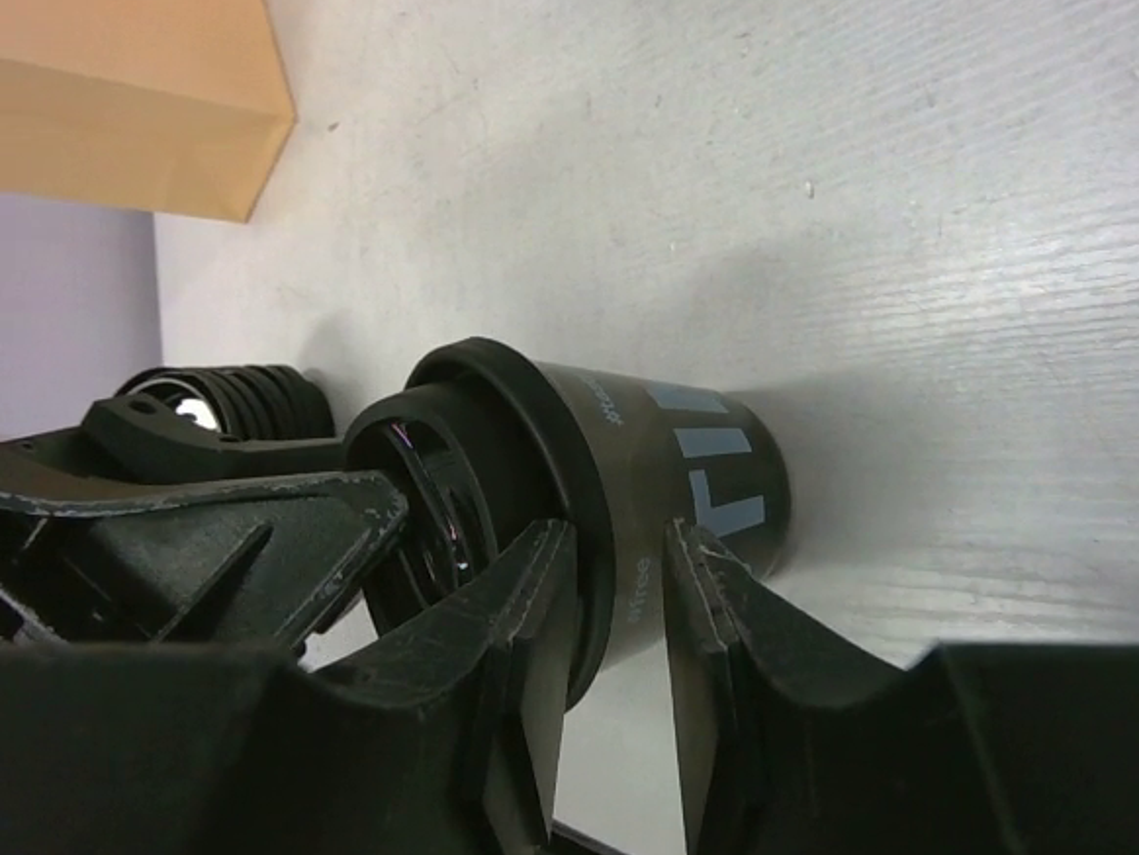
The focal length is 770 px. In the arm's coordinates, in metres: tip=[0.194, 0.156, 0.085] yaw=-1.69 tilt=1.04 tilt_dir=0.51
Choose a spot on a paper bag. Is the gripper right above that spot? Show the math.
Paper bag: pixel (145, 98)
Where the gripper would land: (612, 500)
Offset right in the image ≈ -0.401 m
Offset up in the image ≈ 0.162 m
Image right, in the arm's axes = (cos(yaw), sin(yaw)) = (cos(-1.69), sin(-1.69)) = (-0.119, -0.993)
Image up, in the arm's axes = (-sin(yaw), cos(yaw)) = (0.993, -0.119)
Move = offset right × image right + offset up × image up = -0.401 × (-0.119, -0.993) + 0.162 × (0.993, -0.119) = (0.209, 0.379) m
New position = tip + move = (0.194, 0.156) + (0.209, 0.379) = (0.403, 0.535) m
Distance to move = √(0.209² + 0.379²) = 0.433 m
Lined up (within 0.02 m)? 0.433 ≥ 0.02, so no
